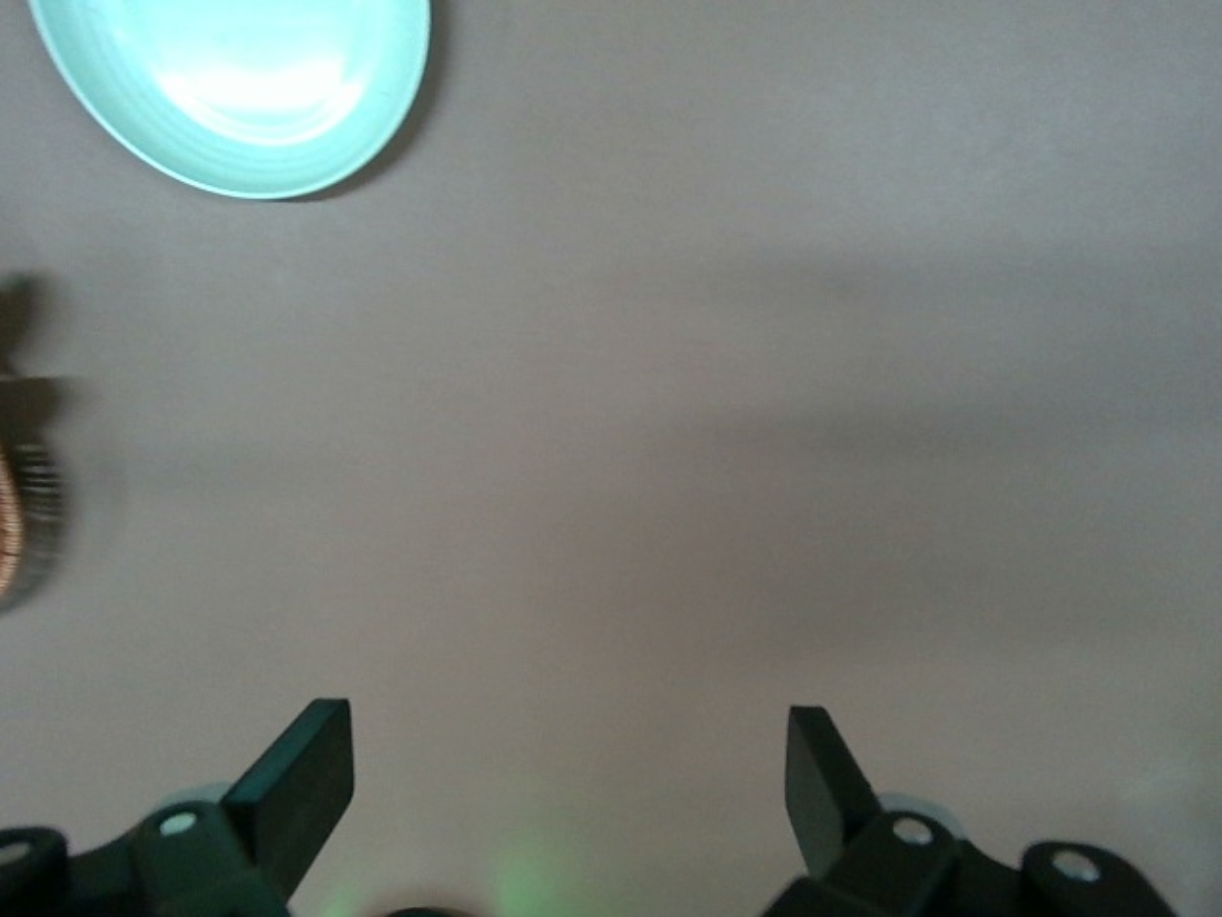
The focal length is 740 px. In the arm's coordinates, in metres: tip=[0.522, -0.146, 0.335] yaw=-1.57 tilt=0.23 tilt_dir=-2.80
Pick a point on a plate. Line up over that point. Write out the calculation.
Plate: pixel (243, 96)
Spot straight below the gripper: (560, 407)
Gap right in the image: about -0.169 m
Gap up in the image: about 0.188 m
Image right, in the arm's axes = (cos(yaw), sin(yaw)) = (cos(-1.57), sin(-1.57)) = (0.001, -1.000)
Image up, in the arm's axes = (-sin(yaw), cos(yaw)) = (1.000, 0.001)
Move = gap right * image right + gap up * image up = -0.169 * (0.001, -1.000) + 0.188 * (1.000, 0.001) = (0.188, 0.169) m
Target = tip + move = (0.522, -0.146) + (0.188, 0.169) = (0.710, 0.023) m
Length of the move = sqrt(0.188^2 + 0.169^2) = 0.253 m
Lined up to begin with (within 0.02 m)? 0.253 >= 0.02, so no
